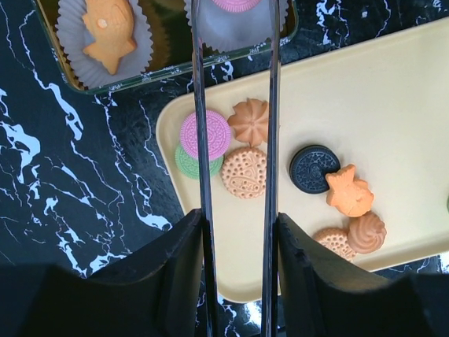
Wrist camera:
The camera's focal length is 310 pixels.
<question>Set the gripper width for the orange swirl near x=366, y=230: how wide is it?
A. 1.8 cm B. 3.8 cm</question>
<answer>B</answer>
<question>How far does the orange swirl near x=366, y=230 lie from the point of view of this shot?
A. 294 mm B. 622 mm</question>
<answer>A</answer>
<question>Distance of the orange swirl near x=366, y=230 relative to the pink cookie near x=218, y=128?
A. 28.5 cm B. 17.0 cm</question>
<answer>B</answer>
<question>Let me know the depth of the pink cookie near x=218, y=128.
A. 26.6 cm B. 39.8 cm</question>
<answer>A</answer>
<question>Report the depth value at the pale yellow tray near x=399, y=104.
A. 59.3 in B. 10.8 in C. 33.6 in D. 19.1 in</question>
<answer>B</answer>
